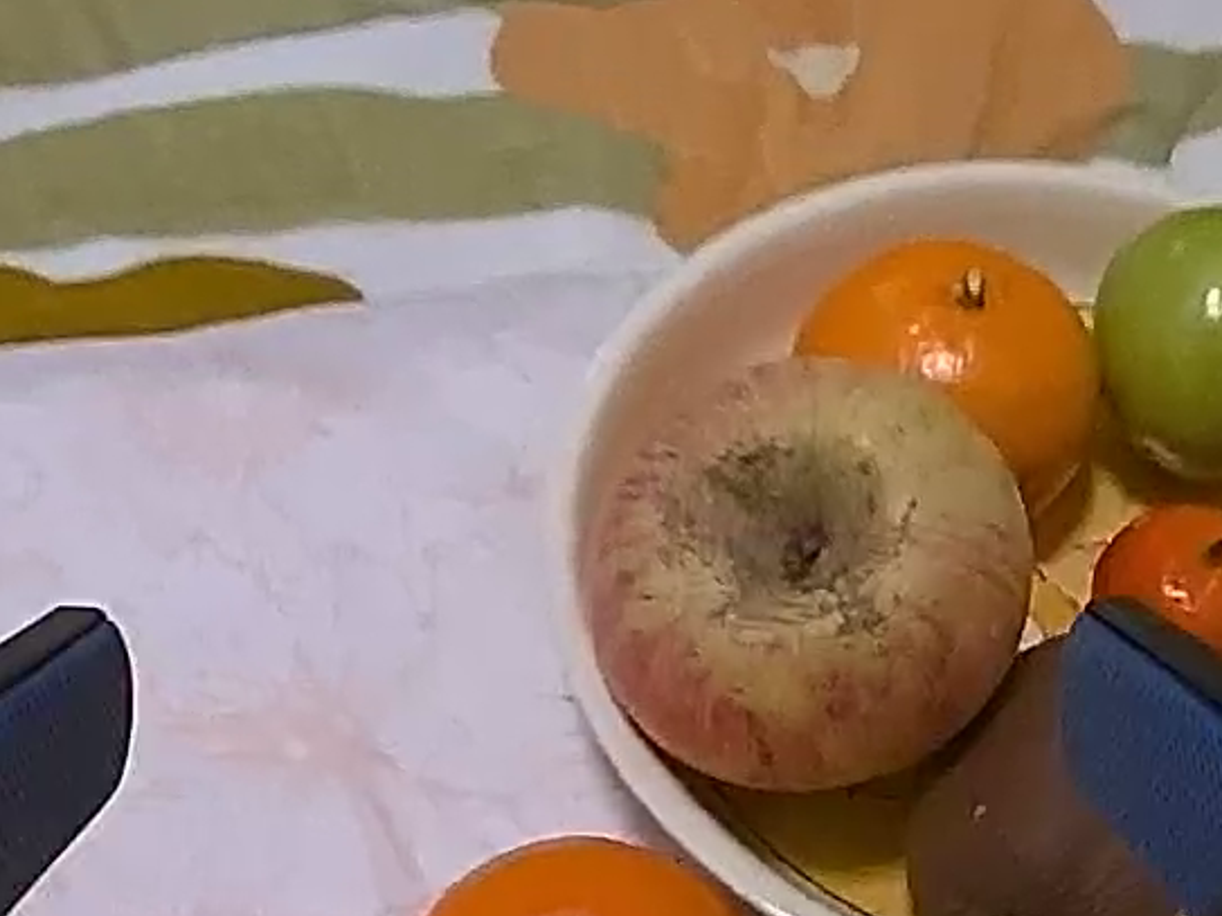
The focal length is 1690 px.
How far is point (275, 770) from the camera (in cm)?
30.3
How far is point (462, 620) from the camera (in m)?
0.328
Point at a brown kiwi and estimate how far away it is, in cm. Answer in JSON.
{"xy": [1020, 874], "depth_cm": 24.6}
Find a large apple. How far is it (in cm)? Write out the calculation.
Position in the image: (806, 570)
Edges: (641, 733), (977, 433)
Span in pixels = √((977 - 641)² + (733 - 433)²) = 450 px
Real span ≈ 7.1 cm
Depth = focal length × real span / span in pixels = 1690 × 7.1 / 450 = 26.7 cm
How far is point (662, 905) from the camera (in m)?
0.241
